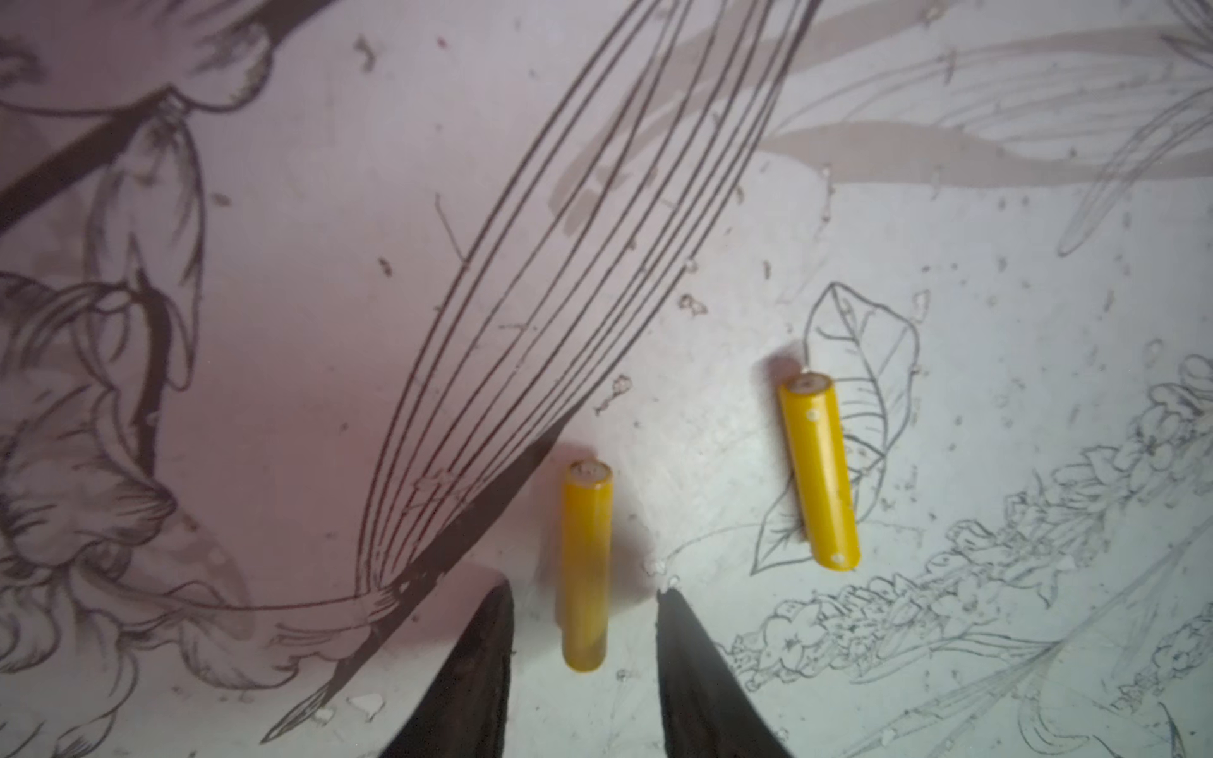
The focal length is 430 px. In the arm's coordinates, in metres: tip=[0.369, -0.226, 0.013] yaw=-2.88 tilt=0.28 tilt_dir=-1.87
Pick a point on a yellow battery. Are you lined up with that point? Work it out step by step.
Yellow battery: pixel (806, 393)
Where the gripper would land: (578, 617)
Error right in the picture: about 0.045 m
Error up in the picture: about 0.047 m
Picture right, in the arm's axes = (cos(yaw), sin(yaw)) = (cos(-2.88), sin(-2.88)) = (-0.966, -0.259)
Picture up, in the arm's axes = (-sin(yaw), cos(yaw)) = (0.259, -0.966)
Move = error right * picture right + error up * picture up = 0.045 * (-0.966, -0.259) + 0.047 * (0.259, -0.966) = (-0.031, -0.057) m
Goal = tip + move = (0.369, -0.226) + (-0.031, -0.057) = (0.338, -0.283) m
Distance to move = sqrt((-0.031)^2 + (-0.057)^2) = 0.065 m
Lined up (within 0.02 m)? 0.065 >= 0.02, so no
